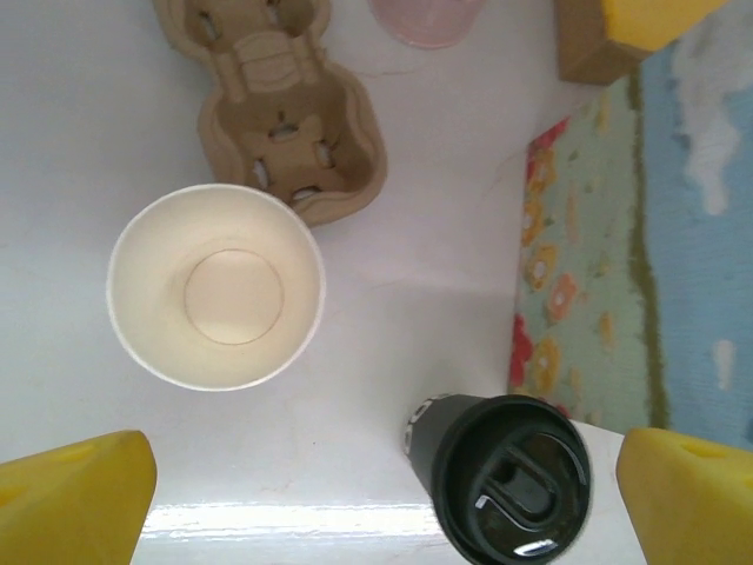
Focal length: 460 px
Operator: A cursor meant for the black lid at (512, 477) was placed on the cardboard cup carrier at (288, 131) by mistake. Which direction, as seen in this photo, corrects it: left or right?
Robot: right
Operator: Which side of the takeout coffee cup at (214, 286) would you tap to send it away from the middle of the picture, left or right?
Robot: right
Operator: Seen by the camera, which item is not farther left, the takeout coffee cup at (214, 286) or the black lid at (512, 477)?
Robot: the black lid
